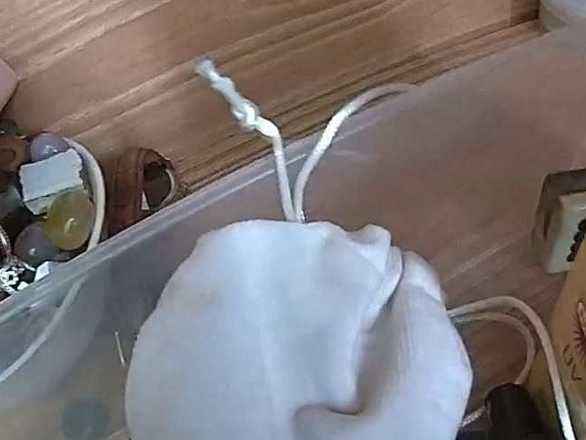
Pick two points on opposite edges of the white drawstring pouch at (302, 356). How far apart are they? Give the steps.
True size ≈ 6.3 cm
Edges: (147, 320), (469, 395)
Size in the image = √((469 − 147)² + (395 − 320)²) = 331 px
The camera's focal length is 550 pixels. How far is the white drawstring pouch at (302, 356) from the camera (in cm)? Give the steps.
Depth = focal length × true size / size in the image = 550 × 6.3 / 331 = 10.5 cm
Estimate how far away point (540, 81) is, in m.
0.150
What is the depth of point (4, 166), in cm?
15.5
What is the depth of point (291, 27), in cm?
21.5
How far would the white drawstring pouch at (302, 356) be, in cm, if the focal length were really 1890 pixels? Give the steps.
Depth = focal length × true size / size in the image = 1890 × 6.3 / 331 = 36.0 cm
